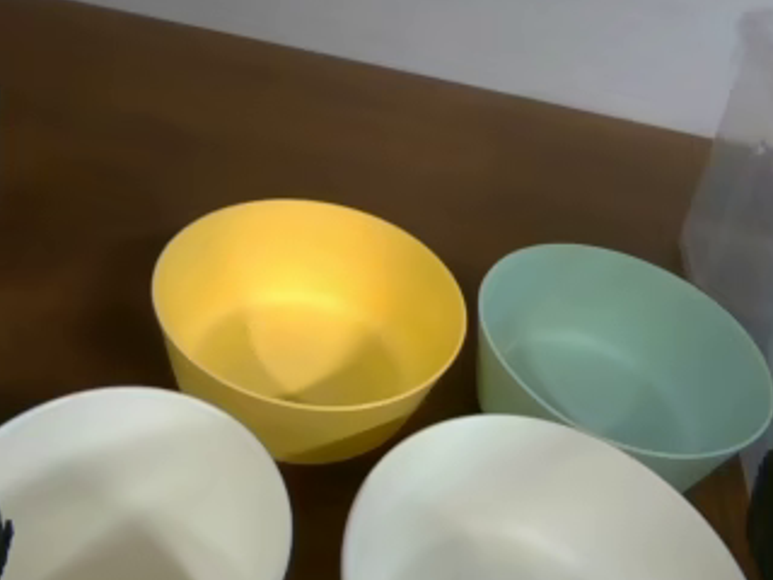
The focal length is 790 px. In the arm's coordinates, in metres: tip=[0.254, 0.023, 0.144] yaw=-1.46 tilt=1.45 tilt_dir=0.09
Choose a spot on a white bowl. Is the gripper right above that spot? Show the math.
White bowl: at (530, 544)
Going straight down, the gripper lands: below the image
Gap right in the image: about 0.081 m
Gap up in the image: about 0.104 m
Image right, in the arm's axes = (cos(yaw), sin(yaw)) = (cos(-1.46), sin(-1.46)) = (0.111, -0.994)
Image up, in the arm's axes = (-sin(yaw), cos(yaw)) = (0.994, 0.111)
Move = gap right * image right + gap up * image up = 0.081 * (0.111, -0.994) + 0.104 * (0.994, 0.111) = (0.112, -0.069) m
Goal = tip + move = (0.254, 0.023) + (0.112, -0.069) = (0.366, -0.046) m
Length of the move = sqrt(0.112^2 + (-0.069)^2) = 0.132 m
Lined up (within 0.02 m)? 0.132 >= 0.02, so no
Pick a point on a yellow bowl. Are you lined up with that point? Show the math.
Yellow bowl: at (310, 300)
Going straight down, the gripper lands: below the image
Gap right in the image: about -0.004 m
Gap up in the image: about 0.219 m
Image right, in the arm's axes = (cos(yaw), sin(yaw)) = (cos(-1.46), sin(-1.46)) = (0.111, -0.994)
Image up, in the arm's axes = (-sin(yaw), cos(yaw)) = (0.994, 0.111)
Move = gap right * image right + gap up * image up = -0.004 * (0.111, -0.994) + 0.219 * (0.994, 0.111) = (0.217, 0.028) m
Goal = tip + move = (0.254, 0.023) + (0.217, 0.028) = (0.471, 0.051) m
Length of the move = sqrt(0.217^2 + 0.028^2) = 0.219 m
Lined up (within 0.02 m)? 0.219 >= 0.02, so no
